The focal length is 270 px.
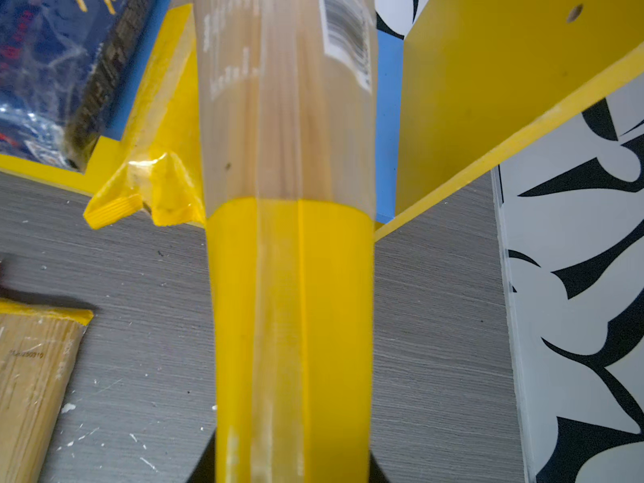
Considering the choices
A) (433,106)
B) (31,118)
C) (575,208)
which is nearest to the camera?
(31,118)

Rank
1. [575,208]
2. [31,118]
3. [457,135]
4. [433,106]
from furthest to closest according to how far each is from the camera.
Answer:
[575,208], [433,106], [457,135], [31,118]

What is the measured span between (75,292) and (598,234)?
648 mm

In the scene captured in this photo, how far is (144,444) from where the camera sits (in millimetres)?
234

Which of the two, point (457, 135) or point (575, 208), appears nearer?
point (457, 135)

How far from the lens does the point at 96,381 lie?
0.766ft

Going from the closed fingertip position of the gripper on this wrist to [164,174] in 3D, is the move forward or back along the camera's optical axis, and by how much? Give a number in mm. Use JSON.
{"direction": "forward", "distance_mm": 42}

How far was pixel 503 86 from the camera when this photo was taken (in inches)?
6.19

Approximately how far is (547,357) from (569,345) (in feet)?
0.11

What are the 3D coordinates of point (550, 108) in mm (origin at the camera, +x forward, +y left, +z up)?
(130, -96, 53)

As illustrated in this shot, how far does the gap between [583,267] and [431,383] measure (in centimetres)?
26.6

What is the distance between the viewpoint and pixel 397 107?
269mm

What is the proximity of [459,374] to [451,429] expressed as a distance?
0.203ft

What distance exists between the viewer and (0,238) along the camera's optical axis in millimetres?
236

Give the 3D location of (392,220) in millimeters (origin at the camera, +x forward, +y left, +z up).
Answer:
(232, -56, 16)

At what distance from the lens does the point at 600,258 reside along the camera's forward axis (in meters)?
0.41

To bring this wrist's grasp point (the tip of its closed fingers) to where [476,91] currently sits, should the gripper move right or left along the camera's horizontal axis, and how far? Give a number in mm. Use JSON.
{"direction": "right", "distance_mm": 105}

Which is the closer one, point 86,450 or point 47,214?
point 86,450

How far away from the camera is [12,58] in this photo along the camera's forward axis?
0.12m

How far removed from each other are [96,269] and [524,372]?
60.1 cm

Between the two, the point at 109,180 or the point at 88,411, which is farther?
the point at 88,411

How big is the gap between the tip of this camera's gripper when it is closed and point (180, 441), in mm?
236

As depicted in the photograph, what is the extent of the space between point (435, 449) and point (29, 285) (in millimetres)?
472

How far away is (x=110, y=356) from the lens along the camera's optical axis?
24.3 cm

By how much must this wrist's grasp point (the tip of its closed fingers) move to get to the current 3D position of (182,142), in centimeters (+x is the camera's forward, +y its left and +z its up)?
(4.7, 6.4, 10.2)

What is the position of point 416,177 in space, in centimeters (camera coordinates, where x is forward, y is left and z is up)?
(21.3, -6.9, 4.5)

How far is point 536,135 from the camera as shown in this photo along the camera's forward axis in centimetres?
14.1
